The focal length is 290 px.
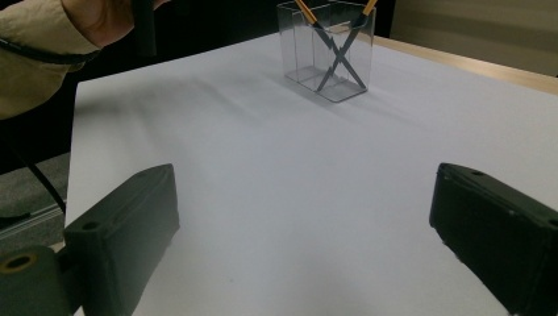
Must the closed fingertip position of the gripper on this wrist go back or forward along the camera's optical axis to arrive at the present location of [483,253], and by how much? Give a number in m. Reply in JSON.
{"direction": "back", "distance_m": 0.043}

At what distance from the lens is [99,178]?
28.9 cm

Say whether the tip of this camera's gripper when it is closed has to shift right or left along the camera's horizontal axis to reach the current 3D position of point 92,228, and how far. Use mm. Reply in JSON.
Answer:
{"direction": "left", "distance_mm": 46}

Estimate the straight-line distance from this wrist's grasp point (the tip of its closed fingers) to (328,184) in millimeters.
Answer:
139

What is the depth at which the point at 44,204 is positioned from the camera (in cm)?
130.1

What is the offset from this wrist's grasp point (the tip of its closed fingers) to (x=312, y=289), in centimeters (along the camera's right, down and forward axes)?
(1.2, 7.4, 6.2)

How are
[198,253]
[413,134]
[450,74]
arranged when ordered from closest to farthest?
[198,253] → [413,134] → [450,74]

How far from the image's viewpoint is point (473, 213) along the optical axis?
0.235 ft

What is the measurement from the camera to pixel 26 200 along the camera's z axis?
133.6cm

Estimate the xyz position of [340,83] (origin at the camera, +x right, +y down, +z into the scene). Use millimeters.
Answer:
(75, -89, 348)

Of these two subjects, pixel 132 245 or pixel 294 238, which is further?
pixel 294 238

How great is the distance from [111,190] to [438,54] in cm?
54.3

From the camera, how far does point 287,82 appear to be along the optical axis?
0.42 metres

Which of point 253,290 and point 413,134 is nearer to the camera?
point 253,290

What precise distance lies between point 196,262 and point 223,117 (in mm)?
205

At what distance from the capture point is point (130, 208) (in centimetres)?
6.3

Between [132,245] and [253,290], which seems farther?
[253,290]

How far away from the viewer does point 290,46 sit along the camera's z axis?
15.45 inches

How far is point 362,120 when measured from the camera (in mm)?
321

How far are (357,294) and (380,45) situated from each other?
0.50 m

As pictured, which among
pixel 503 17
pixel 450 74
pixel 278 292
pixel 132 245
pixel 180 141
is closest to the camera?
pixel 132 245

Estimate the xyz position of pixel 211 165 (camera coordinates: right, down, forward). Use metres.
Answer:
(-0.067, 0.008, 0.286)

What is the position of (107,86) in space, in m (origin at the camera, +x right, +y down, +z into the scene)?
(-0.303, -0.125, 0.502)

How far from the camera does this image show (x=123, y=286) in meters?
0.06

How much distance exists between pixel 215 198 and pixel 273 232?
0.07m

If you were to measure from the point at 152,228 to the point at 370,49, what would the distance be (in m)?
0.34

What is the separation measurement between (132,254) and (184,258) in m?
0.15
